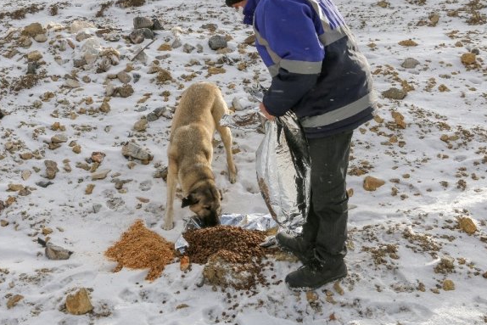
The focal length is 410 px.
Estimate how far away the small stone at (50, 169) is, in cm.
525.8
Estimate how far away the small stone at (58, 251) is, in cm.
405.5
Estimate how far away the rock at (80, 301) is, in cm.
339.6
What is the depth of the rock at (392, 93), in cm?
635.2
